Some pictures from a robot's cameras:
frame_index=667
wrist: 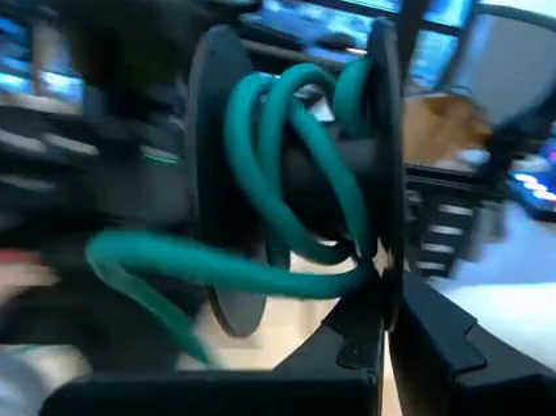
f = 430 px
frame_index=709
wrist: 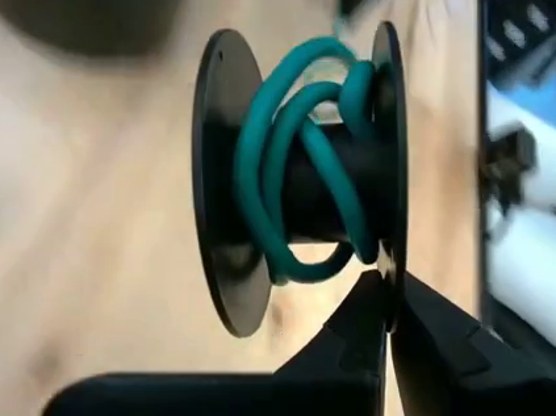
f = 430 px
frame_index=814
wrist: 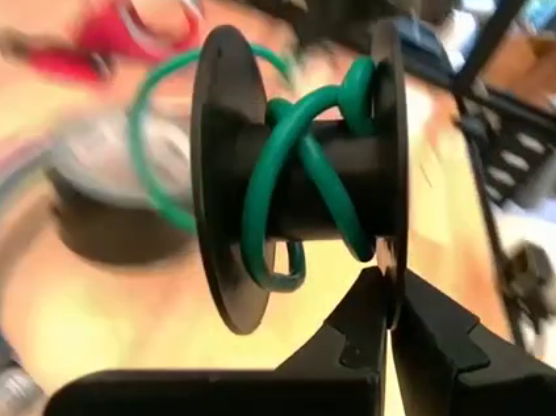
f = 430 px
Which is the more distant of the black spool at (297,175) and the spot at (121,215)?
Probably the spot at (121,215).
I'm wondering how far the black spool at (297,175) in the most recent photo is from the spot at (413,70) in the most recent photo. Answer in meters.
I get 0.74 metres.
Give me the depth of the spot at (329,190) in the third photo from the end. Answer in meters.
It's 0.10 metres away.
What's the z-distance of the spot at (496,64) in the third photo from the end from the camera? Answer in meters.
1.31 metres, roughly.
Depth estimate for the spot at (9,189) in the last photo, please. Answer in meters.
Somewhere near 0.37 metres.
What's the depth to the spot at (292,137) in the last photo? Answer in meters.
I'd say 0.10 metres.
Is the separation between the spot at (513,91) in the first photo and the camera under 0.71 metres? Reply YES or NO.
NO
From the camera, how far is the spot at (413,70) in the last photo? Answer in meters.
Estimated at 0.76 metres.
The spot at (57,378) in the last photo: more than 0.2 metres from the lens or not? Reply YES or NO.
YES
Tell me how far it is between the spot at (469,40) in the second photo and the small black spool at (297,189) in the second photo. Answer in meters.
About 0.51 metres apart.
